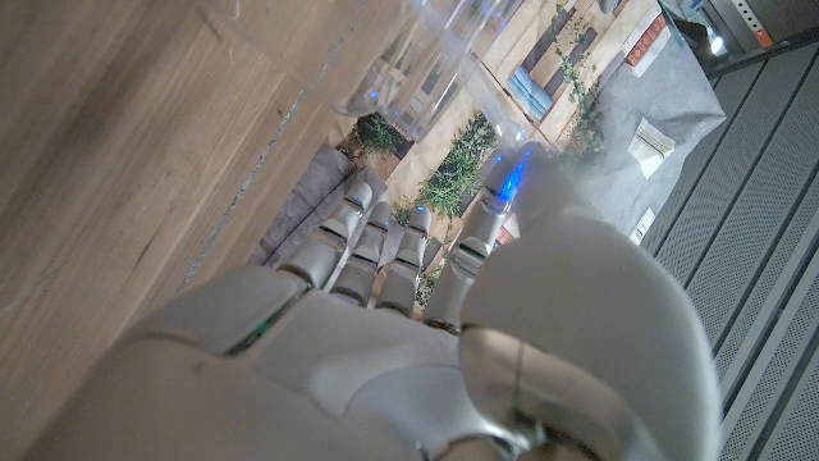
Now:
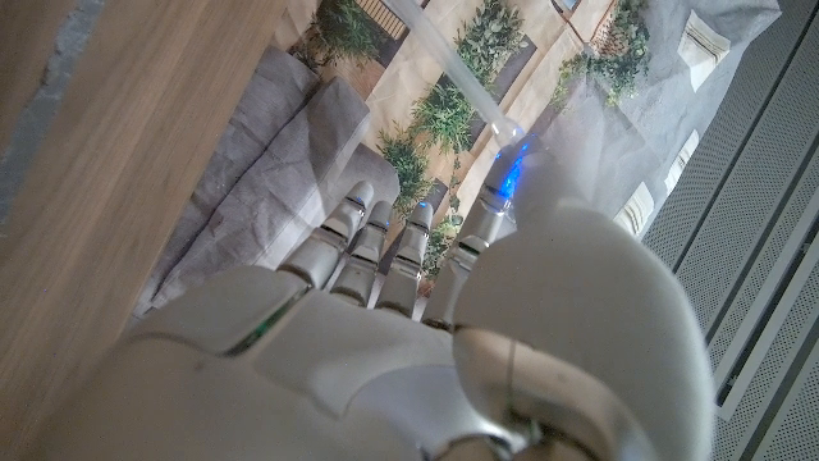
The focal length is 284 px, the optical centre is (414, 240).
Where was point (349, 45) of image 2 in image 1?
[377, 145]
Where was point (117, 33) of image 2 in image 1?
[260, 173]
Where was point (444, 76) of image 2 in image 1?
[443, 164]
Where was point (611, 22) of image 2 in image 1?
[573, 128]
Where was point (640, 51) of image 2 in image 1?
[597, 149]
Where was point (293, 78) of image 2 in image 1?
[337, 164]
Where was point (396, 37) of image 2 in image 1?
[409, 140]
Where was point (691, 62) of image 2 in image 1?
[640, 158]
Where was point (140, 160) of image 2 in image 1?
[247, 225]
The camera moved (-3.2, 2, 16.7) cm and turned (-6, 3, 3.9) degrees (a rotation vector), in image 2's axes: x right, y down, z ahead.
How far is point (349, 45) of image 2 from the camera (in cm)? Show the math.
In image 1: (377, 145)
Lens distortion: small, but non-square pixels can throw off triangulation
Depth ≈ 42.5 cm
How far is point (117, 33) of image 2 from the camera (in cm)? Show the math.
In image 1: (260, 173)
Lens distortion: small, but non-square pixels can throw off triangulation
Depth ≈ 18.9 cm
